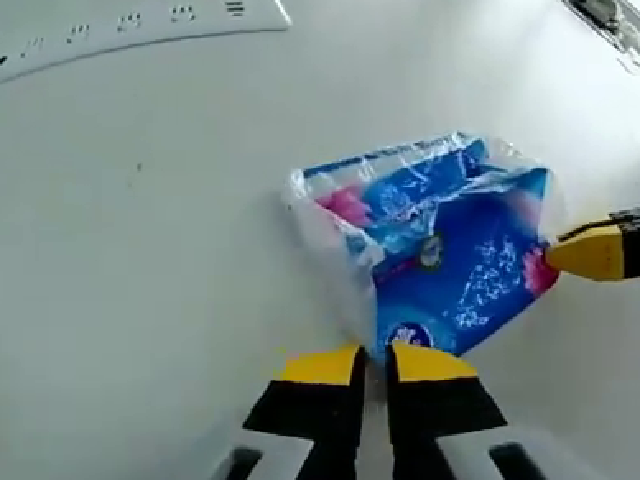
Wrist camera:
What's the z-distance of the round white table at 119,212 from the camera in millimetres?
Roughly 138mm from the viewpoint.
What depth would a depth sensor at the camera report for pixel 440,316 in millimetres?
Around 135mm.
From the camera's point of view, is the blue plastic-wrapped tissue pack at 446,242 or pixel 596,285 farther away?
Pixel 596,285.
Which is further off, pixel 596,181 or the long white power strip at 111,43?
Pixel 596,181 is the more distant one.
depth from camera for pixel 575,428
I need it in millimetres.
134mm, roughly.
